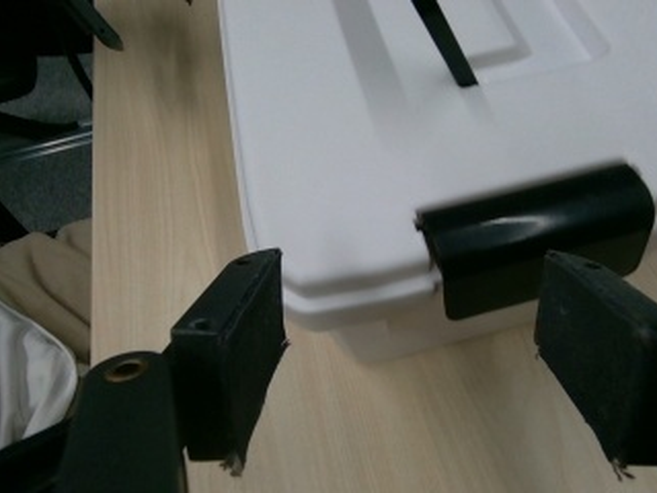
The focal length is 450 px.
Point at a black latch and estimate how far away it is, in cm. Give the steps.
Pixel: (584, 214)
Endpoints: (438, 266), (653, 212)
Apparent size = sqrt((653 - 438)^2 + (266 - 212)^2) = 222 px
True size ≈ 6.7 cm
Depth = focal length * true size / apparent size = 450 * 6.7 / 222 = 13.6 cm
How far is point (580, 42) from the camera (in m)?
0.175
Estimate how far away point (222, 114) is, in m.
0.366
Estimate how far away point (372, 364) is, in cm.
26.4
